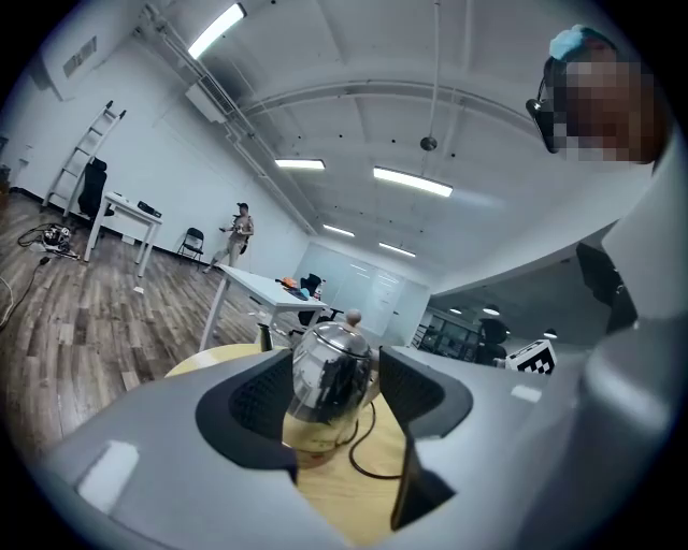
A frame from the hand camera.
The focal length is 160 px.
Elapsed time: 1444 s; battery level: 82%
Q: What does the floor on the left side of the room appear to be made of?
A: Wood or wood-effect planks
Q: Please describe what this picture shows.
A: The picture shows a wide-angle view from a gripper whose jaws are around a shiny metal pot with a knob on its lid, in a large white room with tables, chairs, a ladder and people in the background.
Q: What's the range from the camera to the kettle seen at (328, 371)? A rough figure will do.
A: The kettle seen at (328, 371) sits 18 cm from the camera.
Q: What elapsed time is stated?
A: 1444 s
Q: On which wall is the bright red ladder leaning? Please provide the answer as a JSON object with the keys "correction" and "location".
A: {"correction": "The ladder is not bright red; it appears pale grey or white.", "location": "the white wall on the left"}
